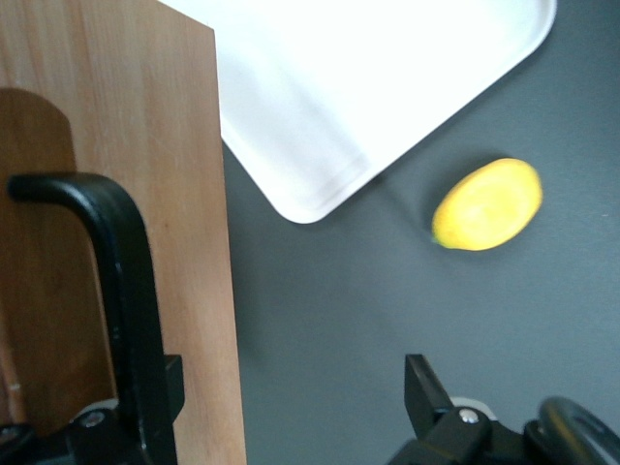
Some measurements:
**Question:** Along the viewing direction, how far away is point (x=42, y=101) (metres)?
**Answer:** Depth: 0.107 m.

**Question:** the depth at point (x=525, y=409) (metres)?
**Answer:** It's about 0.336 m away.

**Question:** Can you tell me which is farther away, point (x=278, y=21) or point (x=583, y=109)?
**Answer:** Point (x=278, y=21) sits farther back.

